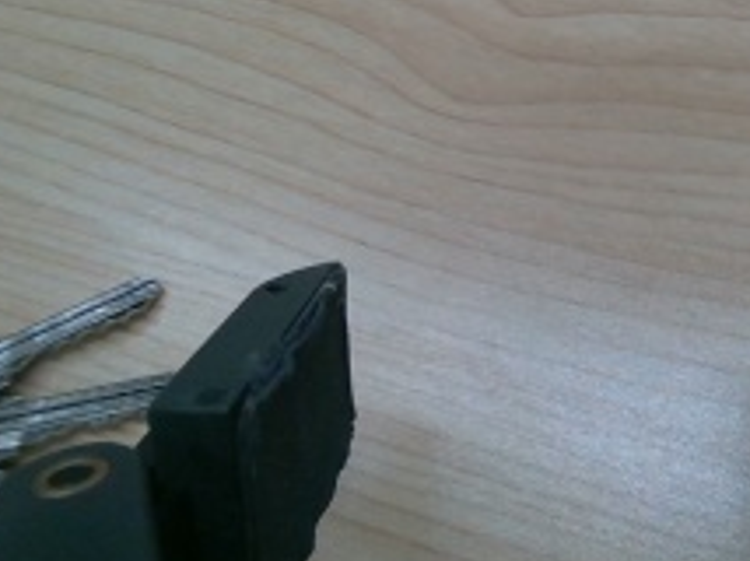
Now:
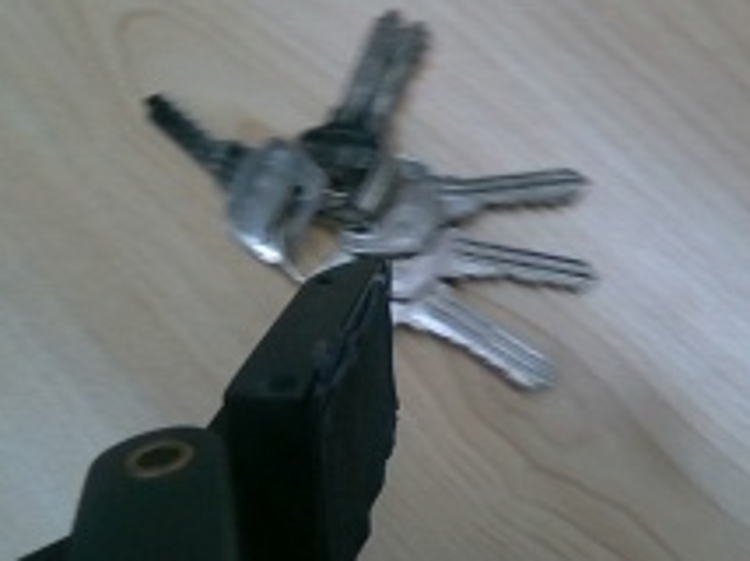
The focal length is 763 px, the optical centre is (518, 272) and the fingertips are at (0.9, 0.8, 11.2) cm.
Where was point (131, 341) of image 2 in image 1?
out of view
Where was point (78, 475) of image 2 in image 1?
out of view
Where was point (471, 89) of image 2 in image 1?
[11, 239]
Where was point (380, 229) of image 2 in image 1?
out of view
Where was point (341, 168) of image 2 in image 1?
out of view
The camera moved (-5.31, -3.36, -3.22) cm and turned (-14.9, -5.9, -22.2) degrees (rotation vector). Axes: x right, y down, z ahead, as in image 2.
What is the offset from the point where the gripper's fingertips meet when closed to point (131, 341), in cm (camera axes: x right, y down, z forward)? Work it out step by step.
In image 1: out of view, so can't triangulate
Depth by eye ~ 15.8 cm
Right of the camera = (x - centre x) * depth / focal length = (131 - 518) * 15.8 / 763 = -8.0 cm
Down from the camera = (y - centre y) * depth / focal length = (341 - 272) * 15.8 / 763 = 1.4 cm
Offset = (right, down, depth) - fingertips = (-8.0, 1.4, 15.8) - (0.9, 0.8, 11.2) = (-8.9, 0.6, 4.6) cm
Between the fingers? no
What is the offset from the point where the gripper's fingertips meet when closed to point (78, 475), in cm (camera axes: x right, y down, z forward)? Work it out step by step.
In image 1: out of view, so can't triangulate
Depth by eye ~ 15.2 cm
Right of the camera = (x - centre x) * depth / focal length = (78 - 518) * 15.2 / 763 = -8.8 cm
Down from the camera = (y - centre y) * depth / focal length = (475 - 272) * 15.2 / 763 = 4.0 cm
Offset = (right, down, depth) - fingertips = (-8.8, 4.0, 15.2) - (0.9, 0.8, 11.2) = (-9.7, 3.2, 4.0) cm
Between the fingers? no
